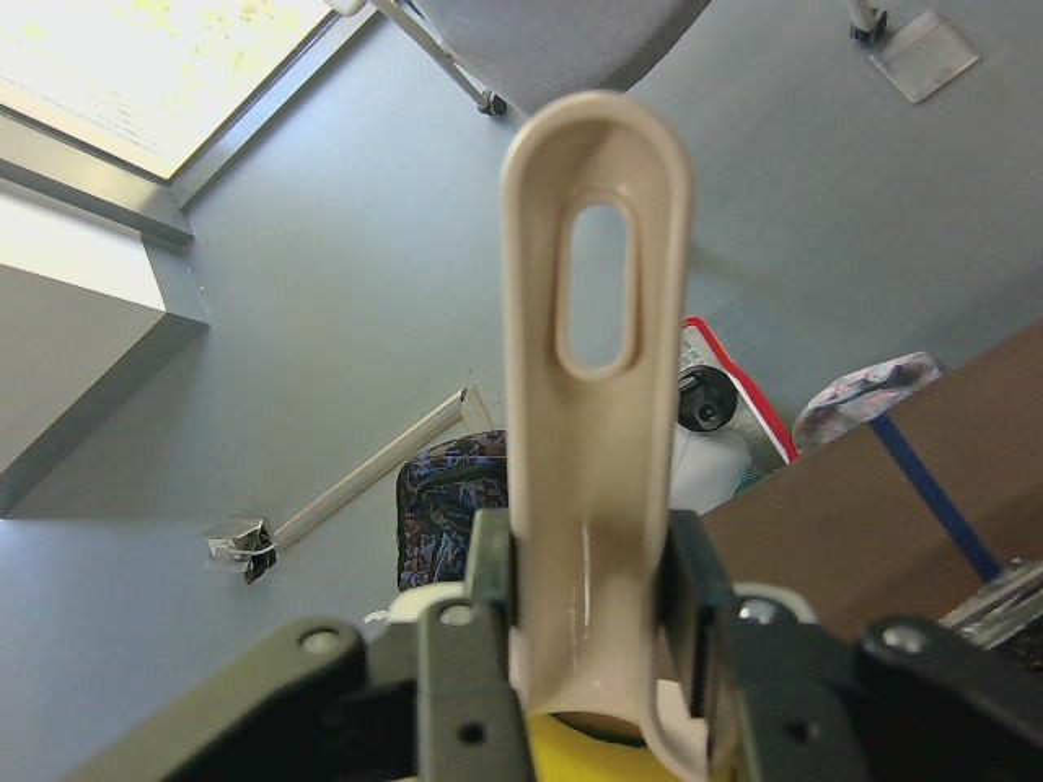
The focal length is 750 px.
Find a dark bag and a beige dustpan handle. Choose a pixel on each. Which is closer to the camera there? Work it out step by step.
Dark bag: at (453, 479), depth ≈ 108.4 cm
Beige dustpan handle: at (592, 430), depth ≈ 14.3 cm
Depths: 14.3 < 108.4
Answer: beige dustpan handle
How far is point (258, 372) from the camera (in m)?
1.862
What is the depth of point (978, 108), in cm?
116.3
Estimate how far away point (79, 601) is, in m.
2.048
